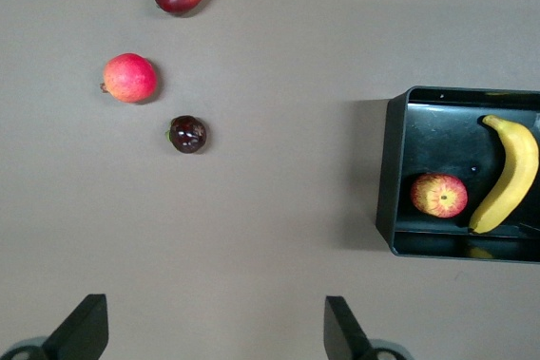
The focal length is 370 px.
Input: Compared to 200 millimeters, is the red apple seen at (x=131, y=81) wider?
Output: Nope
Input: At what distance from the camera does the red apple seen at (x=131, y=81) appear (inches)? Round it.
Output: 22 inches
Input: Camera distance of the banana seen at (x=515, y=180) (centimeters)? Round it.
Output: 57 centimeters
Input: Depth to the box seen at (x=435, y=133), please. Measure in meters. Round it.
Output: 0.60 meters
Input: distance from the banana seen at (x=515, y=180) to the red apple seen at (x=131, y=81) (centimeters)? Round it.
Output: 61 centimeters
